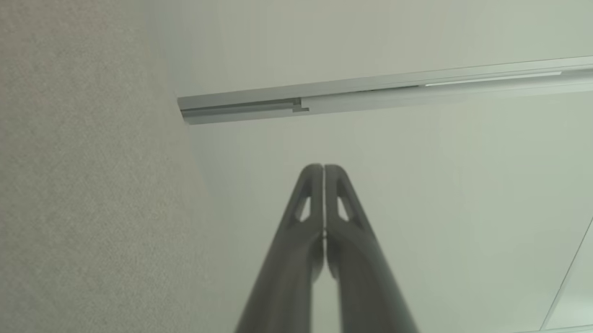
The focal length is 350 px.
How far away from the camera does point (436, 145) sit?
2.573 ft

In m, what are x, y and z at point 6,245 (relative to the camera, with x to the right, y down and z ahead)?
(-0.138, 0.038, 0.178)

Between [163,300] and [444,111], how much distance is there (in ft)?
2.10

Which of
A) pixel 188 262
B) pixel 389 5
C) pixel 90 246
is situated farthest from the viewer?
pixel 389 5

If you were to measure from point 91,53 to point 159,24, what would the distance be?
42.0 cm

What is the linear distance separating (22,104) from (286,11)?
501 mm

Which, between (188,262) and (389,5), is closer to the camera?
(188,262)

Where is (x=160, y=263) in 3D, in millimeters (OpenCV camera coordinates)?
(-118, 85, 324)

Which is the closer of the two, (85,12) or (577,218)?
(85,12)

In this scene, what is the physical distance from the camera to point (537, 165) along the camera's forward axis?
2.667 ft

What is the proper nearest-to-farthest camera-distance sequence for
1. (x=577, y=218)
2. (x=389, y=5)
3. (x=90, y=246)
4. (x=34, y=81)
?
(x=34, y=81), (x=90, y=246), (x=389, y=5), (x=577, y=218)

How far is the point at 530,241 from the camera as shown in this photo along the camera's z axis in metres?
0.97

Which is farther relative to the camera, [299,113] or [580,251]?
[580,251]

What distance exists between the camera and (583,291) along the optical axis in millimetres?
1129

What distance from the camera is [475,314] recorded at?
3.896 feet

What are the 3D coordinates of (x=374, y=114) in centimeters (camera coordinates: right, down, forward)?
(16.9, -11.1, 73.9)

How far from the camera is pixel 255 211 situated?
2.966 ft

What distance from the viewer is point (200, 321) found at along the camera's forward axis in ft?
1.32

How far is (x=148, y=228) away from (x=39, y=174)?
120mm

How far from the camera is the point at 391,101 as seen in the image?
0.72 m

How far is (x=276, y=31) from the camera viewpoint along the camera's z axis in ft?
2.08

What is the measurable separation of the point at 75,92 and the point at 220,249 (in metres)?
0.32

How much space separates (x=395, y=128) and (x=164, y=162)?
53.8 centimetres
